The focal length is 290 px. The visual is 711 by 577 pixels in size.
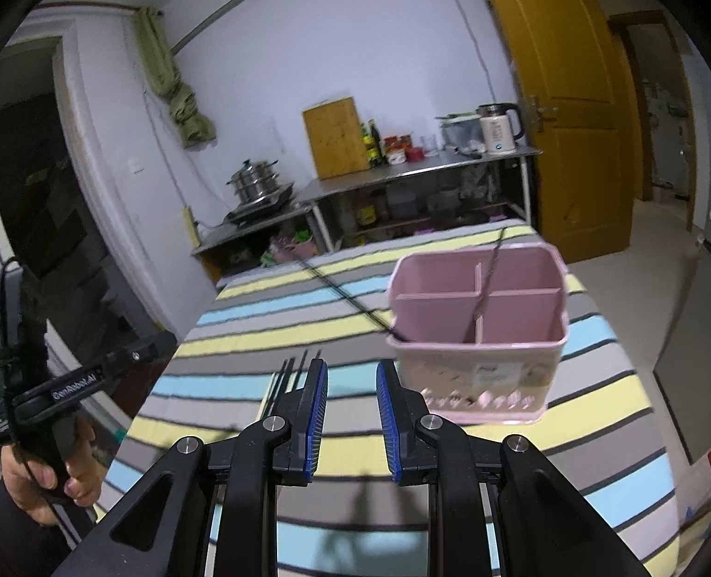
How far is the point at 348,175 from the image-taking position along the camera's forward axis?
4.813 feet

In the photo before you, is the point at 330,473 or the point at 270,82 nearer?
the point at 330,473

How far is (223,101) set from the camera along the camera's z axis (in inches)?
53.32

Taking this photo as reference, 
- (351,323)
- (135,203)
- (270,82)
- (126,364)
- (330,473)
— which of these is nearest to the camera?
(126,364)

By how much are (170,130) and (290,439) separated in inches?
73.76

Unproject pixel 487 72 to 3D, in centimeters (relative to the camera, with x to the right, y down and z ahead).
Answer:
(77.1, -125.4, 116.5)

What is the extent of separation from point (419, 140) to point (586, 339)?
149.9cm

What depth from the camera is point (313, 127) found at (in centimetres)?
143.9

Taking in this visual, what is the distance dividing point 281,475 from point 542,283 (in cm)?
26.1

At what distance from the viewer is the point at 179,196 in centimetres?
132.3

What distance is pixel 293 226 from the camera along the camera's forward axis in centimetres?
137.8

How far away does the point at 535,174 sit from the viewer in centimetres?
117.3

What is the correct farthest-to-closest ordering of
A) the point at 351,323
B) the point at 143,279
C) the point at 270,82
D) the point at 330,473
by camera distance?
the point at 270,82, the point at 143,279, the point at 351,323, the point at 330,473

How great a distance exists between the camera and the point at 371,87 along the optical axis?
1.309m

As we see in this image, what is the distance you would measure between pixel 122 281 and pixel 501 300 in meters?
2.112

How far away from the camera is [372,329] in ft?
1.346

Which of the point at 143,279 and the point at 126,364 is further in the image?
the point at 143,279

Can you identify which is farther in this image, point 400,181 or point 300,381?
point 400,181

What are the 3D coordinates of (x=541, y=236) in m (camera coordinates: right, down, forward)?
(1.035, -0.297, 1.322)

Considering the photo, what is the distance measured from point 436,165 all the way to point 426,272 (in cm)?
105.5

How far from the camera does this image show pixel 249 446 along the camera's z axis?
66 millimetres

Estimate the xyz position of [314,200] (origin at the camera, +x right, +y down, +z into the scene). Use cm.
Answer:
(-18.6, -40.3, 125.1)

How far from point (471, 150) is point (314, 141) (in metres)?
0.863
